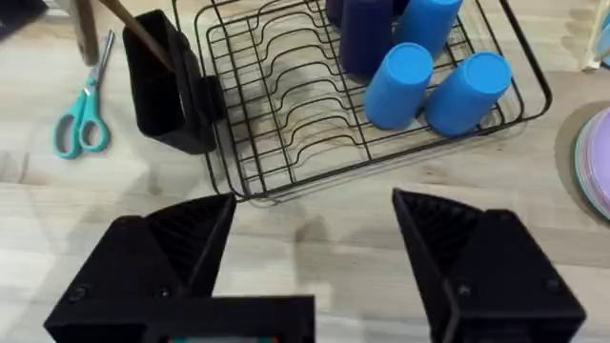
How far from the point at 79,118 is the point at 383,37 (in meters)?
0.439

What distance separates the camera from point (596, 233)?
0.451 m

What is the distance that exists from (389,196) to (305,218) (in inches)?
4.61

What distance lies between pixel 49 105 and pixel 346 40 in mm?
450

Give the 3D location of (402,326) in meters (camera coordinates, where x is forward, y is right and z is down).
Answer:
(0.434, 0.117, 0.200)

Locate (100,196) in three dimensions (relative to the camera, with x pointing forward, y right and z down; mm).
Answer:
(486, -291, 42)

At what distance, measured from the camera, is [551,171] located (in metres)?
0.472

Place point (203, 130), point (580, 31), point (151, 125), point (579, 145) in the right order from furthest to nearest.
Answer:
point (580, 31), point (579, 145), point (203, 130), point (151, 125)

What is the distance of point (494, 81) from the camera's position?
0.372 meters

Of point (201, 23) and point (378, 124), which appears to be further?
point (201, 23)

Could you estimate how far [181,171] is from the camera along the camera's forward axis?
490 millimetres

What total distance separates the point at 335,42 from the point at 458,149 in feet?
0.780

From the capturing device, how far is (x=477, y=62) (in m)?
0.378

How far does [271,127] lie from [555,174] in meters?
0.394

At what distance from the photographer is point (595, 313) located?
0.430 m

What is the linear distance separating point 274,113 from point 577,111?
42.7cm

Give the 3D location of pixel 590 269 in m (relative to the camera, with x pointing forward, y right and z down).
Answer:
(0.442, 0.357, 0.131)

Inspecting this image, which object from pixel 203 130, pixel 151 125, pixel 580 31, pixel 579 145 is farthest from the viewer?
pixel 580 31

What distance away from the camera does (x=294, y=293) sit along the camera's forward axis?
448 millimetres

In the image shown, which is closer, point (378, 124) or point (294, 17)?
point (378, 124)

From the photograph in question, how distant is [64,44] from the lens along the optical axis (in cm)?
54.6

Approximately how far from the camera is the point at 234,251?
1.516ft

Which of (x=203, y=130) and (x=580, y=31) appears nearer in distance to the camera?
(x=203, y=130)
